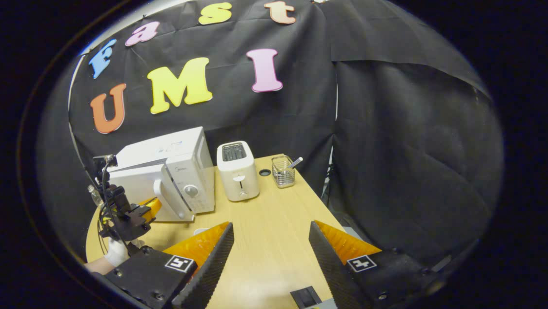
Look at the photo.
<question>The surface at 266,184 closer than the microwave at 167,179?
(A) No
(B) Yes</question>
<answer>(A) No</answer>
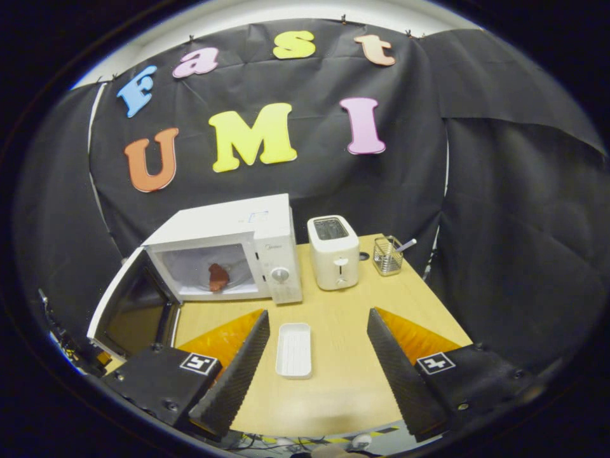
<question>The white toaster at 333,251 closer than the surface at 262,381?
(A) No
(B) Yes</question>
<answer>(A) No</answer>
